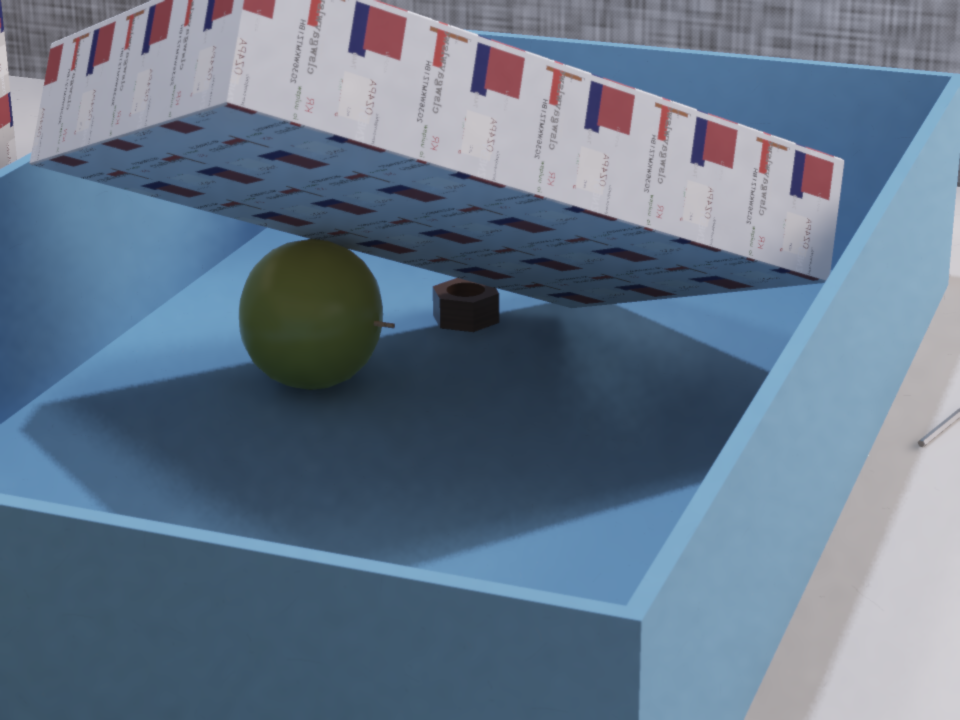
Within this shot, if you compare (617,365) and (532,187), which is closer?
(532,187)

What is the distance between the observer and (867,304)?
915mm

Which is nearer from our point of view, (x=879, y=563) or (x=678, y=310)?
(x=879, y=563)

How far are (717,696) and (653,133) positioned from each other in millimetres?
279

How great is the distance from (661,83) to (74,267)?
34.5cm

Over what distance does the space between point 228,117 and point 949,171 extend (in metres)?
0.453

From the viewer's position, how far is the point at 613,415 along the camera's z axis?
39.81 inches

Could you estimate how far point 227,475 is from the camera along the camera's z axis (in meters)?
0.956

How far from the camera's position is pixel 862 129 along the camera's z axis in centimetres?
114.7

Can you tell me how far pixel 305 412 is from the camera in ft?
3.337

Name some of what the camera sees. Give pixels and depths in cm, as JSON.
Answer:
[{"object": "box", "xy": [434, 151], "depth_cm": 84.4}]

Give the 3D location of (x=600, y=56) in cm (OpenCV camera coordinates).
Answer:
(6.8, -17.0, 118.5)

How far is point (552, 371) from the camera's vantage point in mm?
1059

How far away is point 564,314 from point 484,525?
24.1 centimetres

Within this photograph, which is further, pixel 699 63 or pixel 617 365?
pixel 699 63

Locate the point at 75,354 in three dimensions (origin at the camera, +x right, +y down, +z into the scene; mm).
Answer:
(-204, -3, 1065)

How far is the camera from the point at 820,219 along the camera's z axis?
3.140 ft

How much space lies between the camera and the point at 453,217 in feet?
3.074
